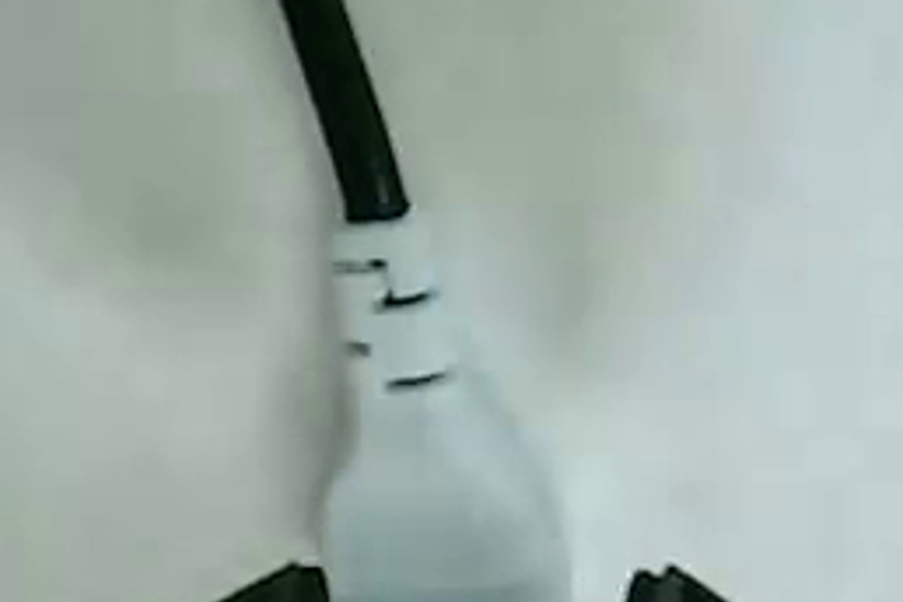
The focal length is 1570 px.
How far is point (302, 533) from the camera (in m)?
0.146
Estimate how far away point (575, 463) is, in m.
0.139
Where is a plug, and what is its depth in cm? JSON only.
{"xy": [442, 523], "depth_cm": 13.7}
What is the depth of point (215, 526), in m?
0.147
